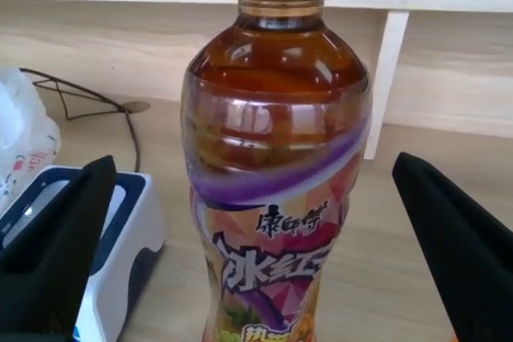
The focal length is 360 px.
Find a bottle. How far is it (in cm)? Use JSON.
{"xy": [277, 93], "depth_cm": 9.6}
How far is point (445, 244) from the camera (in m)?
0.092
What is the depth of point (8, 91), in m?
0.372
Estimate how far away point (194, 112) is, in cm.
10.9
